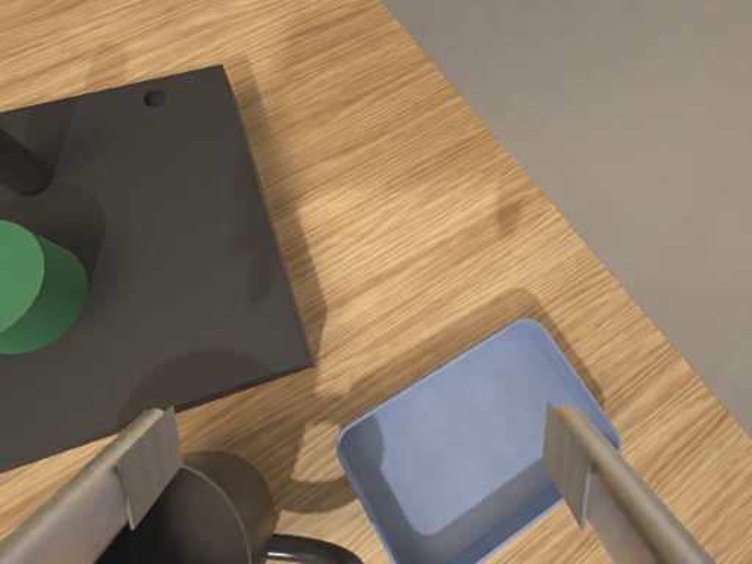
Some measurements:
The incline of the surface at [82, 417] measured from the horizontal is 0 degrees.
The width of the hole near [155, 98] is 1.3 centimetres.
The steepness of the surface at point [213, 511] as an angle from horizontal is 0 degrees.
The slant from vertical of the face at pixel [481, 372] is 90 degrees.
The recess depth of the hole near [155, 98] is 0.5 centimetres.
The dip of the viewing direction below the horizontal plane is 73 degrees.
